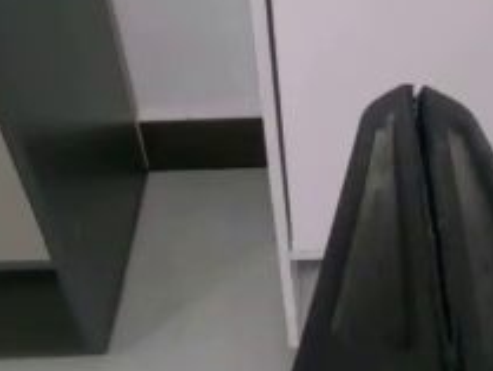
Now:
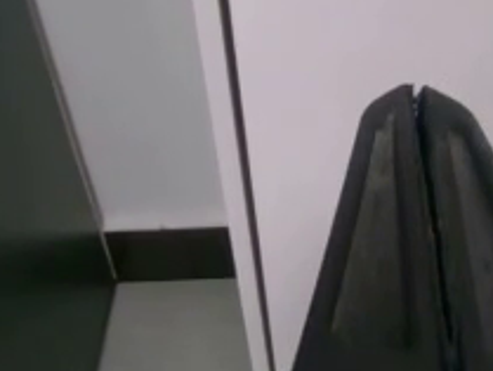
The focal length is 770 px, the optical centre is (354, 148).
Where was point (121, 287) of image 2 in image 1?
[152, 175]
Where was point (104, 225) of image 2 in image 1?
[139, 115]
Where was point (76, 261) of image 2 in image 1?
[113, 149]
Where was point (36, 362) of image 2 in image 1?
[90, 205]
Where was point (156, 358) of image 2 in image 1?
[184, 228]
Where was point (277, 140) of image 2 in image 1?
out of view
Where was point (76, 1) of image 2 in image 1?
out of view
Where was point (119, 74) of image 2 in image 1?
out of view
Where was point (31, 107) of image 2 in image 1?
out of view
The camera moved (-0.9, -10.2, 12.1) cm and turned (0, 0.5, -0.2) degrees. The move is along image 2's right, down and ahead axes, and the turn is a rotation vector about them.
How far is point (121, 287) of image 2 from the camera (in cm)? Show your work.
Match in image 1: (152, 175)
Lens distortion: small
Without the rotation = (152, 175) rotated by (0, -0.5, 0.2) degrees = (145, 174)
Parallax in y = 174 − 287 = -113 px
Pixels from centre = 174 − 148 = 26 px
Depth = (focal length × move down − pixels from centre × move ahead) ÷ parallax = (770 × (-10.2) − 26 × 12.1) ÷ (-113) = (-7854 − 314.6) ÷ (-113) = -8168.6 ÷ (-113) = 72.3 cm
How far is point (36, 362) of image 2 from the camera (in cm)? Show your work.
Match in image 1: (90, 205)
Lens distortion: small
Without the rotation = (90, 205) rotated by (0, -0.5, 0.2) degrees = (82, 204)
Parallax in y = 204 − 362 = -158 px
Pixels from centre = 204 − 148 = 56 px
Depth = (focal length × move down − pixels from centre × move ahead) ÷ parallax = (770 × (-10.2) − 56 × 12.1) ÷ (-158) = (-7854 − 677.6) ÷ (-158) = -8531.6 ÷ (-158) = 54.0 cm
